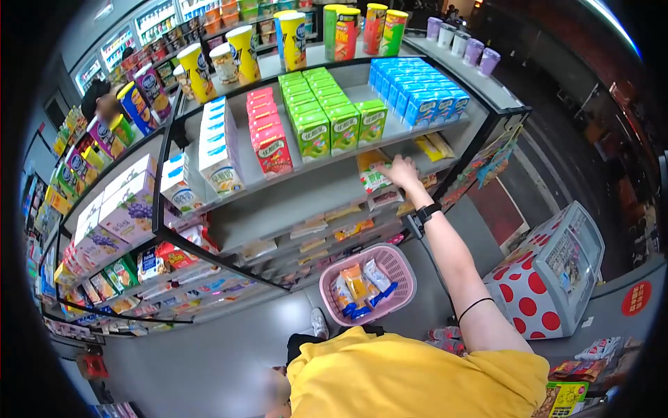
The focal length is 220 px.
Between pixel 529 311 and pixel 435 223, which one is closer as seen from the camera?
pixel 435 223

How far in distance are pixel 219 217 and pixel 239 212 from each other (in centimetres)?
6.7

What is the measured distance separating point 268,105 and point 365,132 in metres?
0.232

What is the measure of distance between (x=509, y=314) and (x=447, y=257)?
1585 mm

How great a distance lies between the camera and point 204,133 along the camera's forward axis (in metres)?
0.383

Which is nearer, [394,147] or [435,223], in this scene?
[435,223]

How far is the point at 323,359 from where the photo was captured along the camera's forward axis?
0.409 m

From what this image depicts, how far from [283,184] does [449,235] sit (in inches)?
19.35

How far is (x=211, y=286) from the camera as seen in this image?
2.428 ft

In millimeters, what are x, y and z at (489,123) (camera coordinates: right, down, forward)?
(474, -271, 561)

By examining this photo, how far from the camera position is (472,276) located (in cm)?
37.8

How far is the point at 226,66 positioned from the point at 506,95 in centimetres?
106.0

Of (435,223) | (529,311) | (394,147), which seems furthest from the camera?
(529,311)

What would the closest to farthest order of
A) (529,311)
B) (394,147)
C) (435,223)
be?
(435,223) < (394,147) < (529,311)

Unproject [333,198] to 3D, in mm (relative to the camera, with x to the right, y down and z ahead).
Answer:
(-45, -20, 699)

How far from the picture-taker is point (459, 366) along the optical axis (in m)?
0.208

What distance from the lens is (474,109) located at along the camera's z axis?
1.982 feet

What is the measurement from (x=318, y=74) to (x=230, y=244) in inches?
21.26

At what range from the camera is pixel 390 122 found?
58.2 centimetres

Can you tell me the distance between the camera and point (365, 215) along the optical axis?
85.3 cm

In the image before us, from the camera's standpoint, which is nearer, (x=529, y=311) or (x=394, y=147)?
(x=394, y=147)

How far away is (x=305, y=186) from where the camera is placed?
0.667m

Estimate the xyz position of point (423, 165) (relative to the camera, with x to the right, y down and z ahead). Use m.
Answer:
(0.273, -0.139, 0.717)
